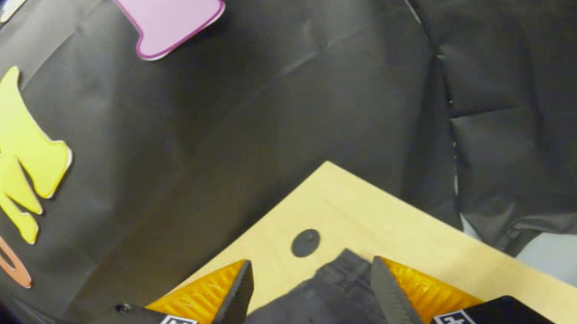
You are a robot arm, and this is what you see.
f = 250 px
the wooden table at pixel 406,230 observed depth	27 centimetres
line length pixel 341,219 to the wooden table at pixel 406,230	11 centimetres
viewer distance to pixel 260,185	50 centimetres
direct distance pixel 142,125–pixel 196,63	15 centimetres
